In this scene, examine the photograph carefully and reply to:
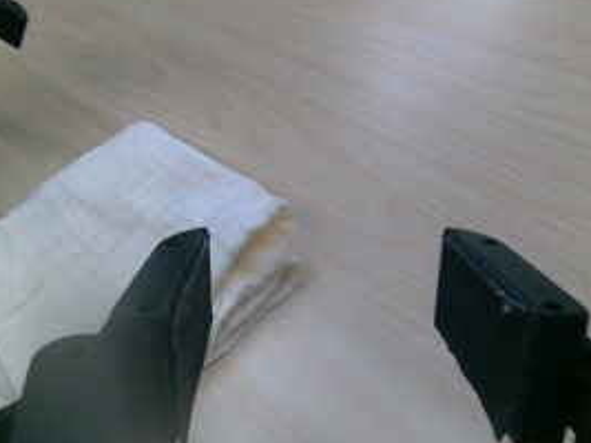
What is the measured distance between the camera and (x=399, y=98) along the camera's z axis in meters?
0.30

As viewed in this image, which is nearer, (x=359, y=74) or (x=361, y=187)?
(x=361, y=187)

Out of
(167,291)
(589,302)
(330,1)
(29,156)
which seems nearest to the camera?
(167,291)

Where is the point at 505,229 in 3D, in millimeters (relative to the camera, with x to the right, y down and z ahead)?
(99, 4, 229)

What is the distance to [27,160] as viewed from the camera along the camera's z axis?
0.31 meters

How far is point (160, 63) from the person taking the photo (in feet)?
1.21

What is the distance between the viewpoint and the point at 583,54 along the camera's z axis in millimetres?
310

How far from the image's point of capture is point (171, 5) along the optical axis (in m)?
0.43

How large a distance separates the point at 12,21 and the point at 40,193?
0.11 m

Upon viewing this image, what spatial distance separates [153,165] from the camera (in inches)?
9.69

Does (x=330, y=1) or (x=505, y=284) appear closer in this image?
(x=505, y=284)

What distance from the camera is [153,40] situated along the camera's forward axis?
393 mm

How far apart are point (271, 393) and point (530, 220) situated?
14.5 cm

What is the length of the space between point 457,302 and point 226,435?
0.13m

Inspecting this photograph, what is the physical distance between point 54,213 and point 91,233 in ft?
0.09

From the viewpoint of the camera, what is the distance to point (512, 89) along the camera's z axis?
29.6 cm

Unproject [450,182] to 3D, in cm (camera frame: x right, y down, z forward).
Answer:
(8.0, -2.0, 25.3)
